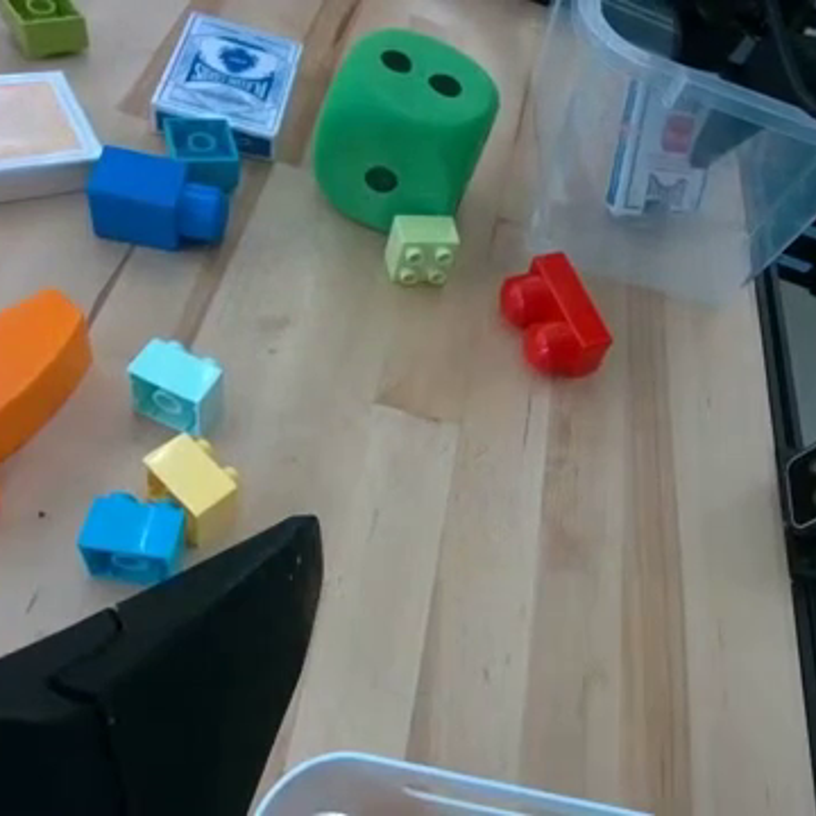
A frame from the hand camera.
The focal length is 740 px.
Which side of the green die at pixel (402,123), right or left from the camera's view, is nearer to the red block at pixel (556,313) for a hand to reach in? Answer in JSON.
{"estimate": "right"}
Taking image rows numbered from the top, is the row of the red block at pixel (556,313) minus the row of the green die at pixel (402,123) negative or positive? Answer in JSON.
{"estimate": "positive"}
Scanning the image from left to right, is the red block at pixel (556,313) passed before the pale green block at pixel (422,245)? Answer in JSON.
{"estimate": "no"}
